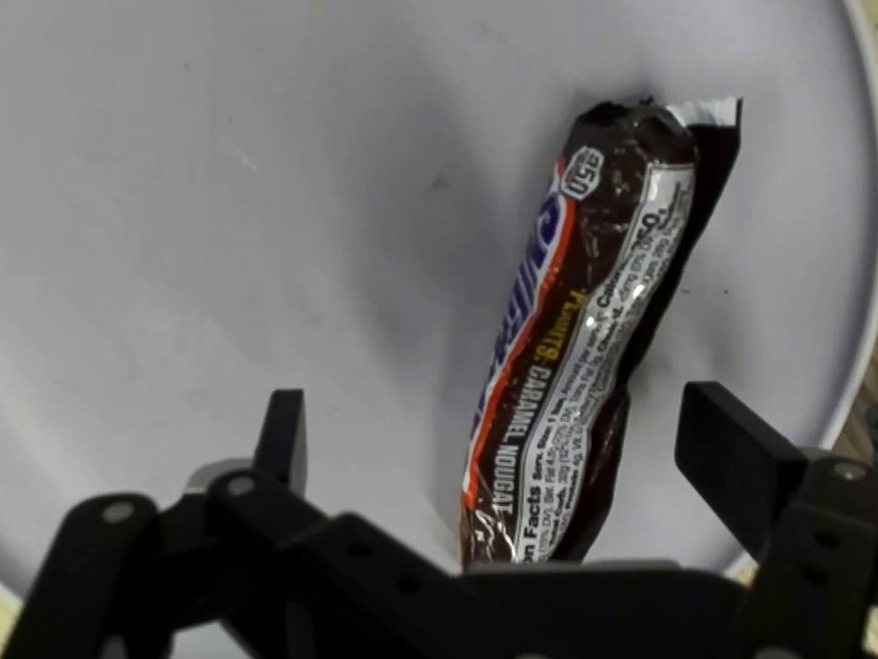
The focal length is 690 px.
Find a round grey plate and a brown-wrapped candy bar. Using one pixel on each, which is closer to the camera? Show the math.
Round grey plate: pixel (171, 206), depth ~ 18.2 cm
Brown-wrapped candy bar: pixel (649, 153), depth ~ 14.0 cm
Comparison: 14.0 < 18.2
Closer to the camera: brown-wrapped candy bar
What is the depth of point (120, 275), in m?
0.190
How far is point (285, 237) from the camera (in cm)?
18.1
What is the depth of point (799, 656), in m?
0.070
